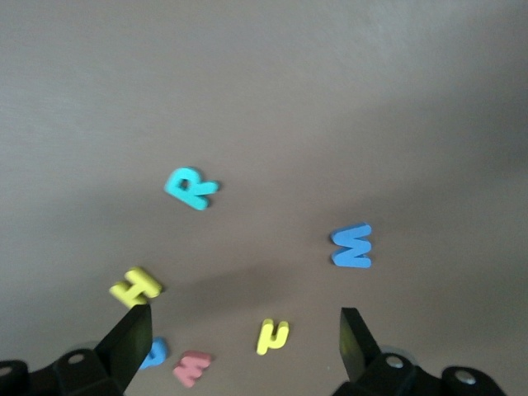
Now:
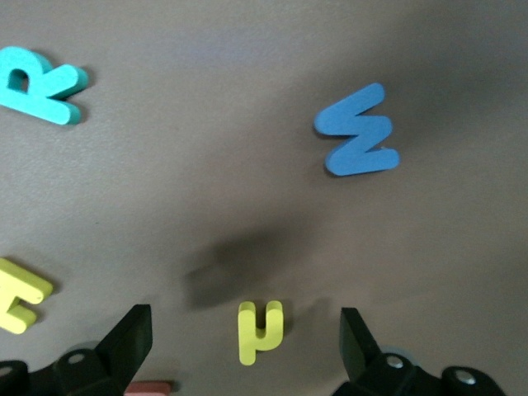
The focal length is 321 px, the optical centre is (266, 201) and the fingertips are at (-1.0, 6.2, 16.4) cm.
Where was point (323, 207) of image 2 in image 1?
[325, 278]
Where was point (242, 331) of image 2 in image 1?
[263, 334]
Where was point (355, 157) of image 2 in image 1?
[348, 258]
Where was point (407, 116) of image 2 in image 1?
[381, 243]
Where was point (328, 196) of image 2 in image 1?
[329, 273]
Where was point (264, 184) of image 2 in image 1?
[296, 259]
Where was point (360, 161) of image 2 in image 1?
[350, 261]
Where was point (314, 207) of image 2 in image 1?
[320, 277]
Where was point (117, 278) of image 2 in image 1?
[199, 291]
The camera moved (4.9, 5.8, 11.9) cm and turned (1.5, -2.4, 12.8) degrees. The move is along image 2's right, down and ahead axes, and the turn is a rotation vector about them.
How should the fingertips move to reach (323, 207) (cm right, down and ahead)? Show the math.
Same point in image 1: (325, 278)
Lens distortion: small
With the camera's turn undone = (325, 278) rotated by (-1.5, 2.4, -12.8) degrees = (356, 271)
Parallax in y = 271 - 207 = 64 px
Pixels from centre = 271 - 201 = 70 px
Depth = (focal length * move down - pixels from centre * move ahead) / parallax = (321 * 5.8 - 70 * 11.9) / 64 = (1861.8 - 833) / 64 = 1028.8 / 64 = 16.1 cm
Right of the camera = (x - centre x) * depth / focal length = (323 - 266) * 16.1 / 321 = 2.9 cm
Down from the camera = (y - centre y) * depth / focal length = (207 - 201) * 16.1 / 321 = 0.3 cm
From the fingertips = (right, down, depth) - fingertips = (2.9, 0.3, 16.1) - (-1.0, 6.2, 16.4) = (3.9, -5.9, -0.3) cm
Between the fingers? no
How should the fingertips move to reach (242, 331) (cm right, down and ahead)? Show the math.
Same point in image 1: (263, 334)
Lens distortion: small
With the camera's turn undone = (263, 334) rotated by (-1.5, 2.4, -12.8) degrees = (307, 340)
Parallax in x = 307 - 242 = 65 px
Pixels from centre = 307 - 266 = 41 px
Depth = (focal length * move right - pixels from centre * move ahead) / parallax = (321 * 4.9 - 41 * 11.9) / 65 = (1572.9 - 487.9) / 65 = 1085 / 65 = 16.7 cm
Right of the camera = (x - centre x) * depth / focal length = (242 - 266) * 16.7 / 321 = -1.2 cm
Down from the camera = (y - centre y) * depth / focal length = (331 - 201) * 16.7 / 321 = 6.8 cm
From the fingertips = (right, down, depth) - fingertips = (-1.2, 6.8, 16.7) - (-1.0, 6.2, 16.4) = (-0.2, 0.6, 0.3) cm
Between the fingers? yes
